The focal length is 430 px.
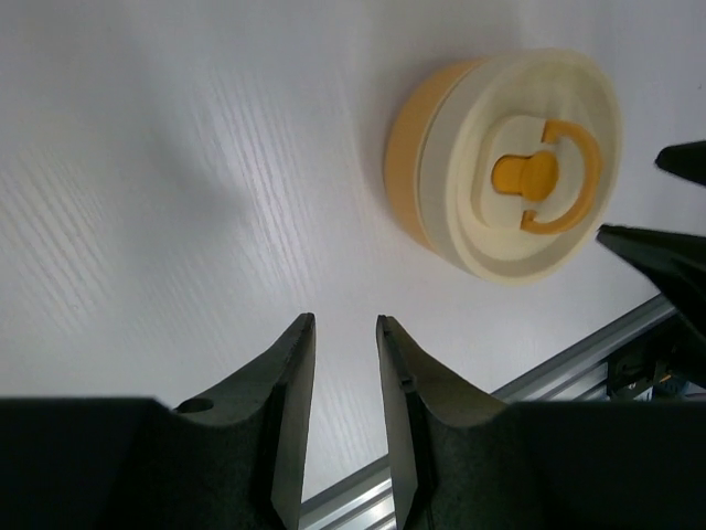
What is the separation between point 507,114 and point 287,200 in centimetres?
11.7

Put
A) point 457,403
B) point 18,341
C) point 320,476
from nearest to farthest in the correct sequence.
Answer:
point 457,403 → point 18,341 → point 320,476

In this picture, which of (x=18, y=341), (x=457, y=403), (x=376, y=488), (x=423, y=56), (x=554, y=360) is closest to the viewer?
(x=457, y=403)

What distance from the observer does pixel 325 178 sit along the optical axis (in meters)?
0.235

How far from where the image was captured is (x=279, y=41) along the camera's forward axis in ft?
0.663

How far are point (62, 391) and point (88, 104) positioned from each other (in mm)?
139

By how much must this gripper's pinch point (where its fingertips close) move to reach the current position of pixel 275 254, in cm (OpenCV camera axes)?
(-4.2, -2.7, 8.8)

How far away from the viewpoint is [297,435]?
0.309ft

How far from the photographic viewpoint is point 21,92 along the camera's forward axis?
169 mm

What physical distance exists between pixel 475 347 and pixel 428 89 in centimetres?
19.6

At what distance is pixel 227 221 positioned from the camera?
0.220 metres

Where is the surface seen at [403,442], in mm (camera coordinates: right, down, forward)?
(9, 32, 79)

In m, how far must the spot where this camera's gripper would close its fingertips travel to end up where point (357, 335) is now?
0.132

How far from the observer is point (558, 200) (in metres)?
0.222

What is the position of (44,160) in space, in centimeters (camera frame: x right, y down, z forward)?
(-13.1, -4.6, 17.9)

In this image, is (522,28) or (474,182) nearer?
(474,182)

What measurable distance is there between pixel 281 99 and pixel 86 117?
86 millimetres

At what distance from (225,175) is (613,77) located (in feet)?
0.902

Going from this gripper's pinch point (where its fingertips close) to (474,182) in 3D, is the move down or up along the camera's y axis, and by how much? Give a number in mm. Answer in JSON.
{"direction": "up", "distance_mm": 60}

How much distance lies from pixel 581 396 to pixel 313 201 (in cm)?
34.7

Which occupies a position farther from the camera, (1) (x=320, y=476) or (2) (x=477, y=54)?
(1) (x=320, y=476)

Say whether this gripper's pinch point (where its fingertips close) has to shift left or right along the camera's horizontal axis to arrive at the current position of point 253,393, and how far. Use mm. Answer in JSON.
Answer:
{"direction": "left", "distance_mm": 17}

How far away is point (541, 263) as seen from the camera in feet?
0.777

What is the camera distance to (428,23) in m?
0.230

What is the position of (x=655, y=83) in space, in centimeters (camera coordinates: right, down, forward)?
(22.6, -13.9, 31.9)

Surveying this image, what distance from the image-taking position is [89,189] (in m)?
0.190

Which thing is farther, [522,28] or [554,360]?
[554,360]
